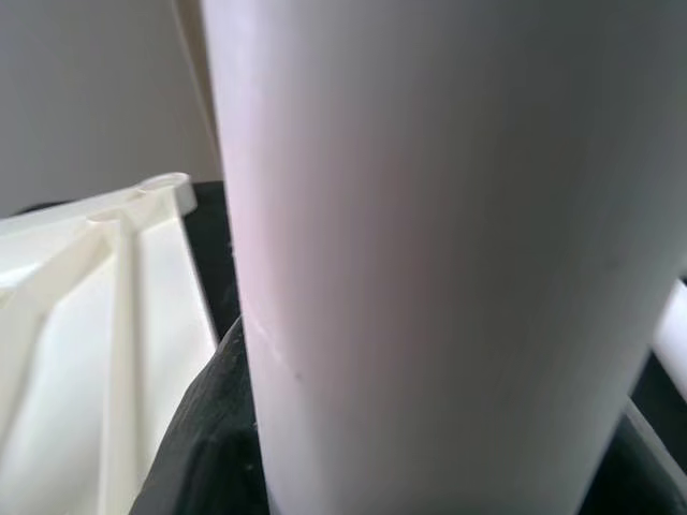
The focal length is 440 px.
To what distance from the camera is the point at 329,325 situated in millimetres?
54

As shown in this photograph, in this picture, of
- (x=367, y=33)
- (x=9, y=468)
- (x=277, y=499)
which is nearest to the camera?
(x=367, y=33)

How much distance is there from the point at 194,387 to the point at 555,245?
0.183ft

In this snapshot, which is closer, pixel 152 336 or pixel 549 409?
pixel 549 409

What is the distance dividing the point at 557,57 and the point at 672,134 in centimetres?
1.6

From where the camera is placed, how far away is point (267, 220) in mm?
55

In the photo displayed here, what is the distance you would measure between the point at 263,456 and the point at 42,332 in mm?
392

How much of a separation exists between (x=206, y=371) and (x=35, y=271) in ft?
1.45

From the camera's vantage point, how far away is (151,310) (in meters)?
0.36

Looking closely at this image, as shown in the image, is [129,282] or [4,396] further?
[129,282]

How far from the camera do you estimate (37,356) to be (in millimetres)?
337

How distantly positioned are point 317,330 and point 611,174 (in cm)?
3.7

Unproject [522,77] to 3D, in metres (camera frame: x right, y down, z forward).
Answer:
(0.017, -0.016, 0.041)

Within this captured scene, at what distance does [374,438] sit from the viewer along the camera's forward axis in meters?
0.06

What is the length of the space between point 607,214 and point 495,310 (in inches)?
0.62

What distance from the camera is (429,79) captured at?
4.2 centimetres

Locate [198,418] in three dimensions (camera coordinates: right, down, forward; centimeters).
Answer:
(-2.1, 2.4, 6.2)

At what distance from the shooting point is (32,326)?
1.218ft

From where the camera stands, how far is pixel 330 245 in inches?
1.98

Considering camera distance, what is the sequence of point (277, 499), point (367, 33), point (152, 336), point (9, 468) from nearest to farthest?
1. point (367, 33)
2. point (277, 499)
3. point (9, 468)
4. point (152, 336)

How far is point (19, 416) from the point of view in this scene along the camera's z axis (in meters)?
0.27

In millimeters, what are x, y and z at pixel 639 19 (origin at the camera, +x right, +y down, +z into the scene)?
(27, -21, 40)
